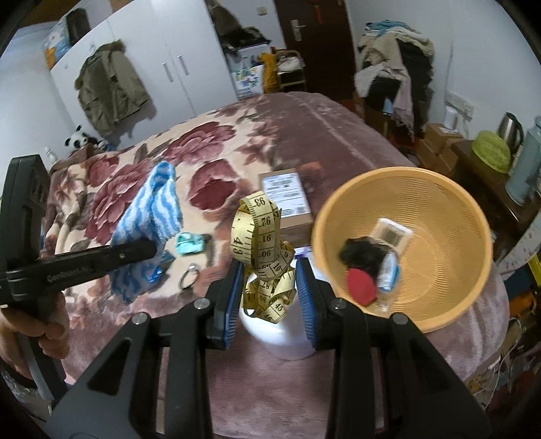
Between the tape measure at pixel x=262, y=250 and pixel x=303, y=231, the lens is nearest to the tape measure at pixel x=262, y=250.
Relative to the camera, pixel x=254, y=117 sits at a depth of 867 mm.
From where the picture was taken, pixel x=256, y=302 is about 119 mm away.
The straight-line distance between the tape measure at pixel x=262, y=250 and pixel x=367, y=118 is 1961 mm.
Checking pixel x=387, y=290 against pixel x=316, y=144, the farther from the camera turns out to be pixel x=316, y=144.
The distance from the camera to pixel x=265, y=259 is 115 mm.
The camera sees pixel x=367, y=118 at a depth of 1594 mm.
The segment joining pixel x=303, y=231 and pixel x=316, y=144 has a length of 351 mm.
